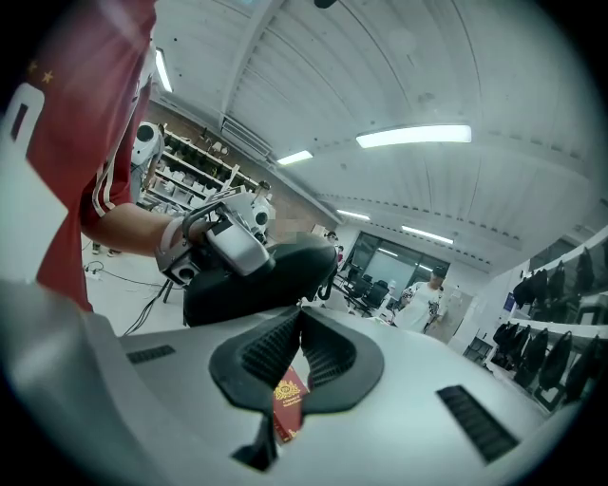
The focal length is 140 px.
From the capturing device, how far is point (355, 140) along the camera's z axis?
187.7 centimetres

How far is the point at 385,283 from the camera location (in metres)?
3.83

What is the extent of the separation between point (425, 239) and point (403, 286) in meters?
1.60

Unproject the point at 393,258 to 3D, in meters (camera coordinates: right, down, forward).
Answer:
(3.004, 0.680, 4.265)

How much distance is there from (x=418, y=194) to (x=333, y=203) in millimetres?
2701

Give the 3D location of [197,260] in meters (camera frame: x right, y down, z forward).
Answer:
(-0.122, 0.026, 0.142)

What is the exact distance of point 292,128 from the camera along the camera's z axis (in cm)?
229.5

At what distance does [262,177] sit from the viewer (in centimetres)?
402.9

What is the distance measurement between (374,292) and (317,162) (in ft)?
12.69

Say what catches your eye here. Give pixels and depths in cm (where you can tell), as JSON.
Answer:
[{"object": "booklet", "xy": [288, 403]}, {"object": "case", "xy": [280, 276], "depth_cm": 10.1}]

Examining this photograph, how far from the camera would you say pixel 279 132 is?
2571mm

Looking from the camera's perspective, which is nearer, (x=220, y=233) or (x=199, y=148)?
(x=220, y=233)

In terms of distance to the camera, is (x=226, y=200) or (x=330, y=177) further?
(x=330, y=177)

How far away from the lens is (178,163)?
246.2 cm

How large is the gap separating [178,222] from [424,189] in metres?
2.99

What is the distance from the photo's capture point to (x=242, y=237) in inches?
4.15

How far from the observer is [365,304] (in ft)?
12.73

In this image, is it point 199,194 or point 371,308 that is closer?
point 199,194
